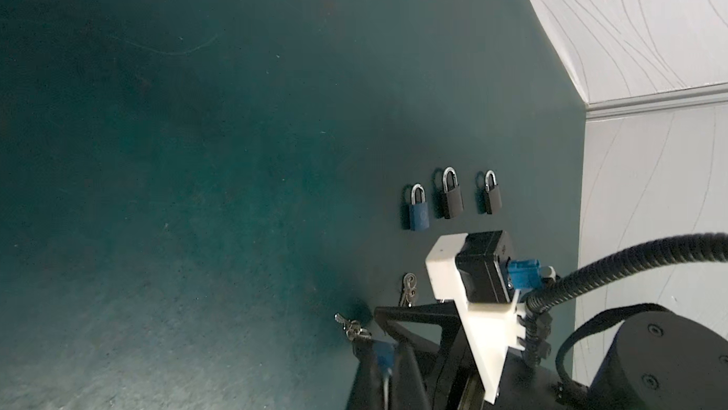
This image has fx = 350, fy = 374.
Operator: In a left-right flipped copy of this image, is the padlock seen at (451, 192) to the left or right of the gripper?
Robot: Left
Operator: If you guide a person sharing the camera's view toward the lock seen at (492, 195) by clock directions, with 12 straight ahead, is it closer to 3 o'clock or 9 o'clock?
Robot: 3 o'clock
